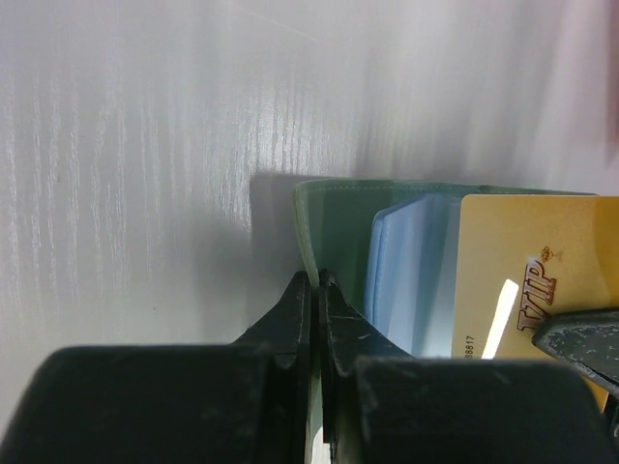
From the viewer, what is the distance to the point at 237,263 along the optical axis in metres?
0.14

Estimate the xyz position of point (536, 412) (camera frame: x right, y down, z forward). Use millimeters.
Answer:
(18, 15, 30)

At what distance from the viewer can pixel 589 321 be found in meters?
0.12

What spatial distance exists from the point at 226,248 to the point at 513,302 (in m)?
0.10

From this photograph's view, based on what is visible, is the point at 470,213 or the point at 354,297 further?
the point at 354,297

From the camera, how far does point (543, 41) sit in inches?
6.93

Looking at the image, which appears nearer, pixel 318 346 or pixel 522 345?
pixel 318 346

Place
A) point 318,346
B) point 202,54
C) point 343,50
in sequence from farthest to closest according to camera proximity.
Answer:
point 343,50 > point 202,54 > point 318,346

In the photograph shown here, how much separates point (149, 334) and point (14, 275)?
0.04 m

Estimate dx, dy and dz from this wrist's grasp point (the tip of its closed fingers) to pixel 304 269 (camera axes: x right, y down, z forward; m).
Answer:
(-0.005, -0.005, -0.001)

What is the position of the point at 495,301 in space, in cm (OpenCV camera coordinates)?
(6.3, 2.4, 13.0)

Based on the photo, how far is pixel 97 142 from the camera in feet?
0.34

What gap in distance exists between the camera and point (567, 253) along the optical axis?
0.389ft

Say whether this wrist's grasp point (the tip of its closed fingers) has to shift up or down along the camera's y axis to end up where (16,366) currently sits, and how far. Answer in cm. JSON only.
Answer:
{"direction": "down", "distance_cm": 2.0}

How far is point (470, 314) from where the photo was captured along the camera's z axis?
5.28 inches

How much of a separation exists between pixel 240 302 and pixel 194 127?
63mm

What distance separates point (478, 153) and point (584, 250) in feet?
0.24

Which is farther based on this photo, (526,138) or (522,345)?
(526,138)

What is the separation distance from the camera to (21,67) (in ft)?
0.30

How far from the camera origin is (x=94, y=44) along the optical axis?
98 millimetres

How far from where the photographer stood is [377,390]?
3.2 cm

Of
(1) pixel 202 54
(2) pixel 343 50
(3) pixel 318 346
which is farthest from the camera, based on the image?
(2) pixel 343 50

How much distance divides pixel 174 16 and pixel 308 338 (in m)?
0.09

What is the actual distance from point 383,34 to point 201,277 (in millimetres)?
109

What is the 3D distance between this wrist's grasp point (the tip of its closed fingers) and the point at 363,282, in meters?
0.02

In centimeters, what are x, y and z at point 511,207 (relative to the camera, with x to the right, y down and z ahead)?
(6.2, -0.8, 11.9)

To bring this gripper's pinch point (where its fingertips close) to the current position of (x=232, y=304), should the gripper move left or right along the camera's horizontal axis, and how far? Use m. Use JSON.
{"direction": "left", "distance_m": 0.031}
